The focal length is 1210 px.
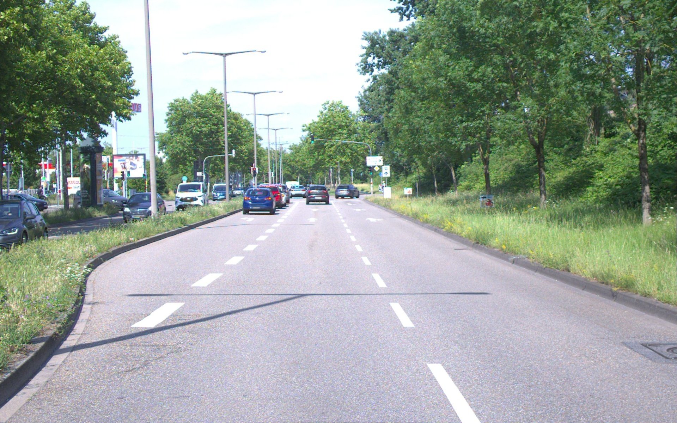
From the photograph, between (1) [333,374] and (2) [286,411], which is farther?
(1) [333,374]

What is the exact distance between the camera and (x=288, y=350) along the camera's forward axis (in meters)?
11.5

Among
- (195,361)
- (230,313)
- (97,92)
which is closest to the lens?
(195,361)

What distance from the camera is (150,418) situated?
316 inches

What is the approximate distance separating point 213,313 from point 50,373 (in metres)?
5.07

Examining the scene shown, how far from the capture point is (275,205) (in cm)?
6640

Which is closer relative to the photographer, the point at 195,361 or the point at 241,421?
the point at 241,421

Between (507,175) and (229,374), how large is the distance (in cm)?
6637

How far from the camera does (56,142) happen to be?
6067 cm

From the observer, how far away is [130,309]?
50.6 ft

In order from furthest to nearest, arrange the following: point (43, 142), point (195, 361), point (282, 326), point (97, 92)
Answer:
1. point (43, 142)
2. point (97, 92)
3. point (282, 326)
4. point (195, 361)

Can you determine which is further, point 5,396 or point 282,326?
point 282,326

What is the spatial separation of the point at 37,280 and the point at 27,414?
7.28 meters

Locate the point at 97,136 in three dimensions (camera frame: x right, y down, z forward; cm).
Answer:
(-1471, -432, 7440)

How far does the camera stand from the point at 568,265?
2122 centimetres

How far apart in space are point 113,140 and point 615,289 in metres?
58.1

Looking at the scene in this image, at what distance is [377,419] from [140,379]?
2.55 m

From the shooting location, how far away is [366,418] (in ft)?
26.7

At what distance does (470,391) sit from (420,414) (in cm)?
91

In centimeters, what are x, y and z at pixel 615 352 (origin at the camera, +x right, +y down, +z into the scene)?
(266, 138, 1152)

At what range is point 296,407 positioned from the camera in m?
8.56

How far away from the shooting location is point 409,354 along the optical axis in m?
11.3

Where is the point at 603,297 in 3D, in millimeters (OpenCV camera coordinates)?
(3889, 1308, 17604)
